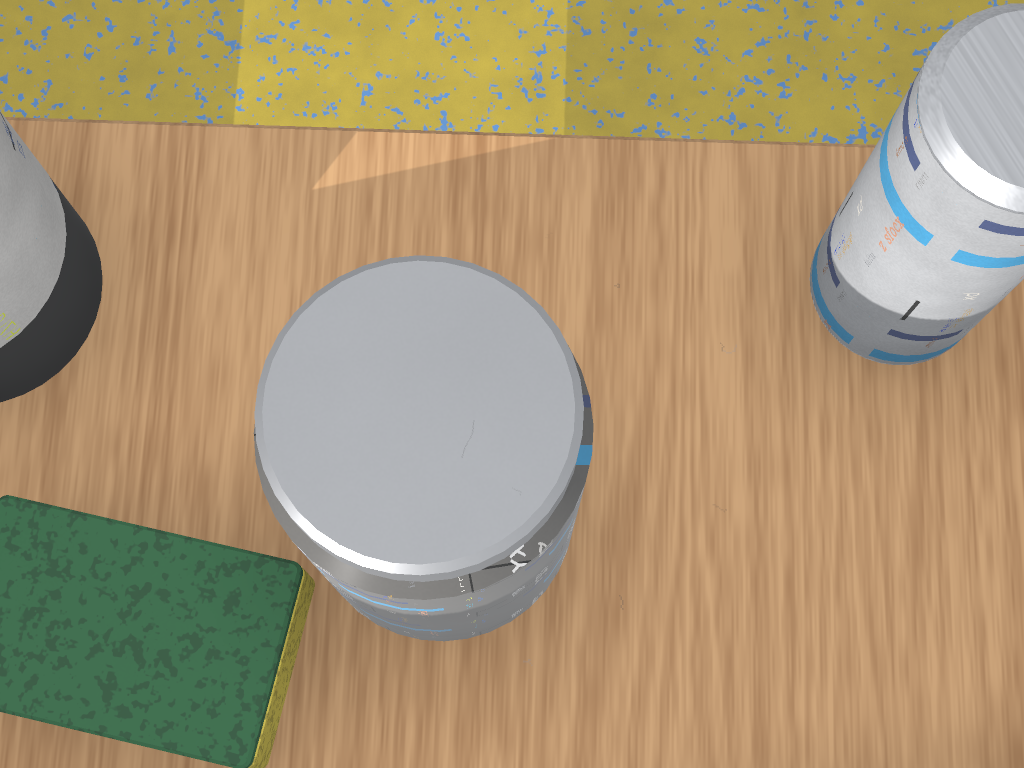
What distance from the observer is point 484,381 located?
12.69 inches

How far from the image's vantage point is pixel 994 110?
33.5 centimetres

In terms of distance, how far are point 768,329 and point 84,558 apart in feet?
0.708

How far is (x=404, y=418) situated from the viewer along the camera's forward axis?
0.320 m

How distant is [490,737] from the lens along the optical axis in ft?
1.407

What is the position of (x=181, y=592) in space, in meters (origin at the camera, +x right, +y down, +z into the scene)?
(-0.091, 0.057, 0.406)

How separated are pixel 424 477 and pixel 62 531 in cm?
14.3

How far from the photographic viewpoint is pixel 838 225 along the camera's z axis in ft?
1.384

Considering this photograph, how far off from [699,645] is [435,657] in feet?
0.256

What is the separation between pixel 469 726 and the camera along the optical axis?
43.0cm

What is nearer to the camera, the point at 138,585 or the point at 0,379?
the point at 138,585

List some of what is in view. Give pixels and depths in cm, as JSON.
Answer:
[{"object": "jar", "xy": [426, 443], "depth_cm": 31.9}]

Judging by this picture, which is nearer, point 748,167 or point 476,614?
point 476,614

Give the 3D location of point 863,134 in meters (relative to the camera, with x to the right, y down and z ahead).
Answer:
(0.284, -0.202, 1.193)

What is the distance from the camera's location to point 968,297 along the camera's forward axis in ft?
1.279

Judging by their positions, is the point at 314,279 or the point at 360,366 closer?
the point at 360,366

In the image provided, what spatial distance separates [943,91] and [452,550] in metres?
0.152

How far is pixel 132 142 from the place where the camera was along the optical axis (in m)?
0.477
